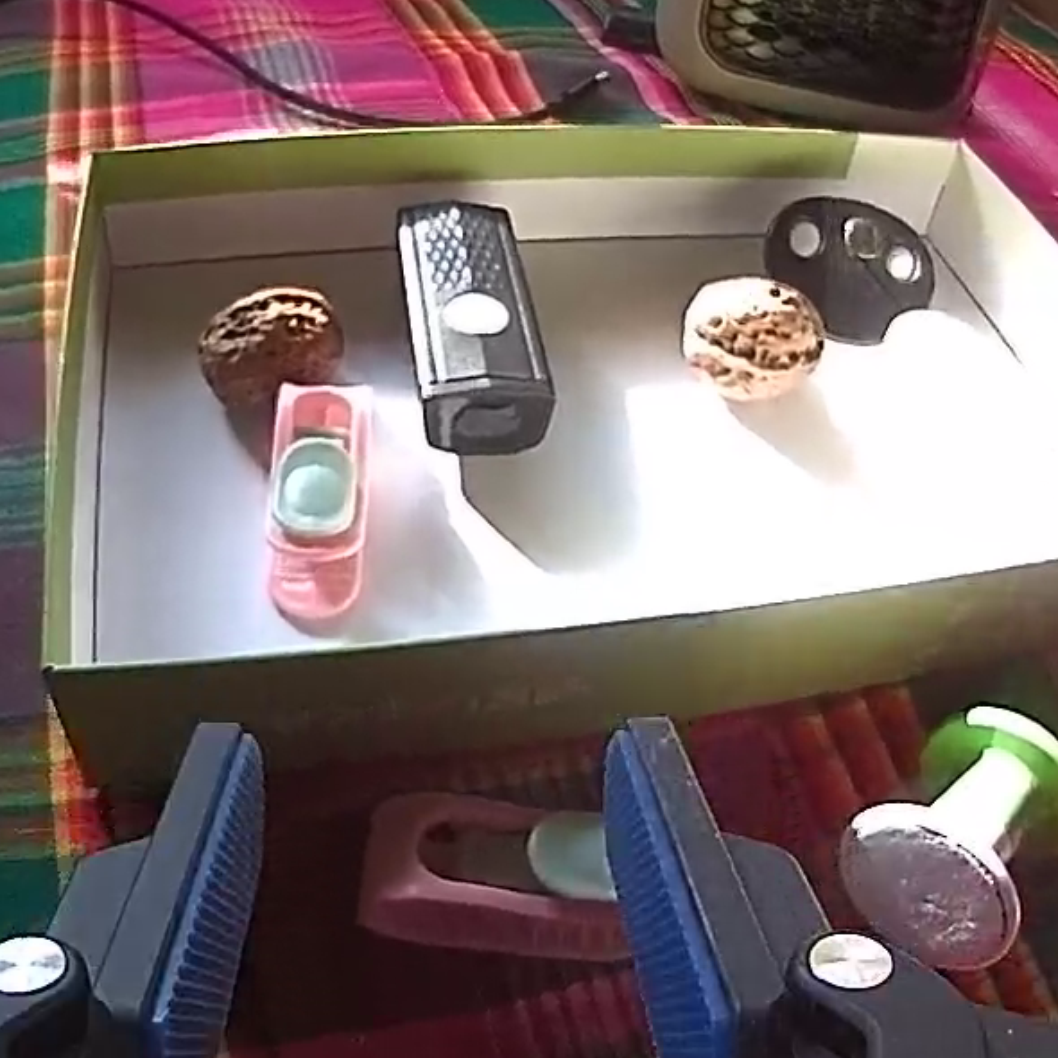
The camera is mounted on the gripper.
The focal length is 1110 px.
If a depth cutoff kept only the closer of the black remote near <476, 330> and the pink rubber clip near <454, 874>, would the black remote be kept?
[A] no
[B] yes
A

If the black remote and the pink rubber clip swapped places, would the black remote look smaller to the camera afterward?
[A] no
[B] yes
A

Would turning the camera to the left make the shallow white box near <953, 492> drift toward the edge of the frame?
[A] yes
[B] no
A

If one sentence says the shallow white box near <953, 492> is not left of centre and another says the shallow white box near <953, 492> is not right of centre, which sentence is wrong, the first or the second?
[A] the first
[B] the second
B

